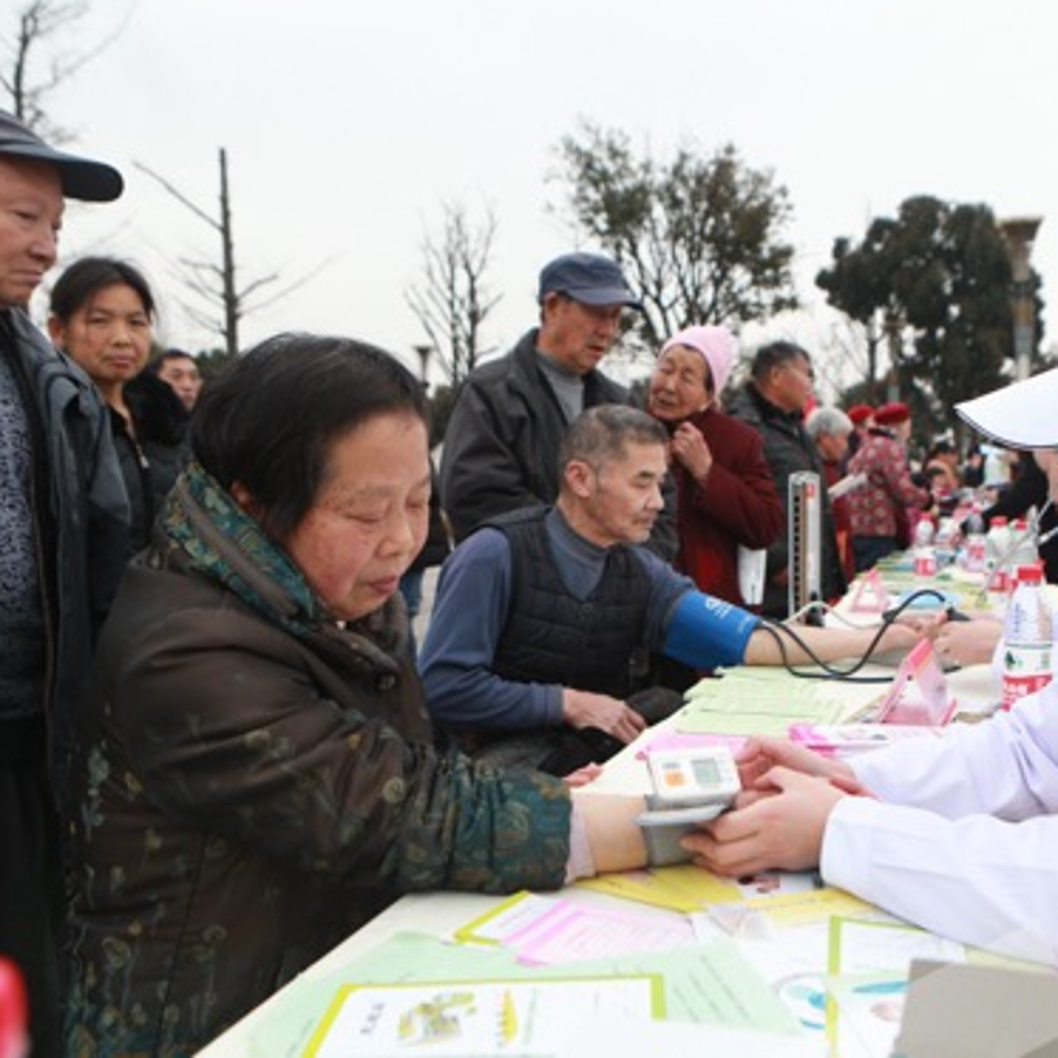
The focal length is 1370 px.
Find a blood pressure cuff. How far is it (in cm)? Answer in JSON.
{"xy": [707, 631], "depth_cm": 210.8}
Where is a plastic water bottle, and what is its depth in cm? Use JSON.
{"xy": [1028, 636], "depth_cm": 179.6}
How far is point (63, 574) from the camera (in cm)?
154.7
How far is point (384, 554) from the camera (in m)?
1.20
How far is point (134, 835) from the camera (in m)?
1.12
